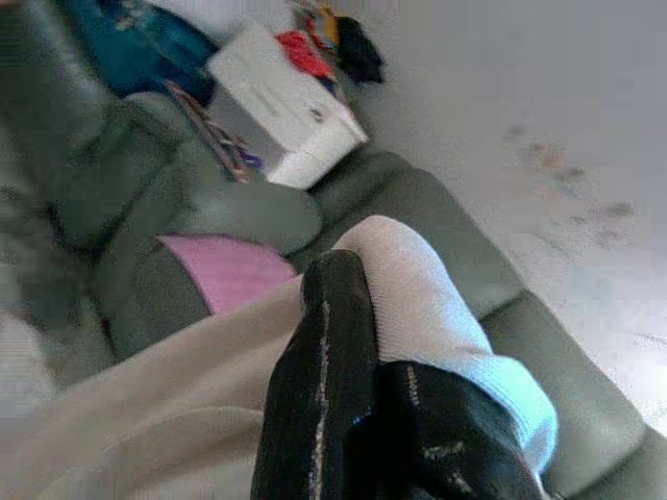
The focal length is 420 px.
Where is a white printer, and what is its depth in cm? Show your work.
Position in the image: (272, 104)
Edge pixels: (244, 139), (312, 77)
Apparent size = √((312 - 244)² + (139 - 77)²) = 92 px
True size ≈ 24.9 cm
Distance = focal length × true size / apparent size = 420 × 24.9 / 92 = 113.7 cm
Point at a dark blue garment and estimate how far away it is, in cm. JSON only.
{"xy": [142, 46], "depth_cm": 99.5}
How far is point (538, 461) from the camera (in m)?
0.075
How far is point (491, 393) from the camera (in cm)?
6.1
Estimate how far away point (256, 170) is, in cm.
111.0
